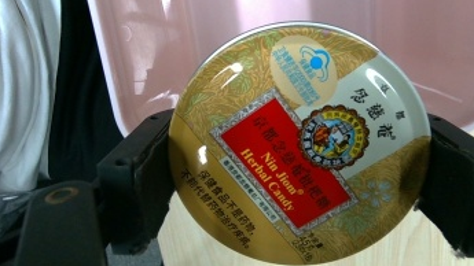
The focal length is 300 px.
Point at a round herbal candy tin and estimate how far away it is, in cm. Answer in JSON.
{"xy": [298, 135], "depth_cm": 6.9}
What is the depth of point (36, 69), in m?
0.276
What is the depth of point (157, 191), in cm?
7.1
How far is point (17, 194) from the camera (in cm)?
31.8
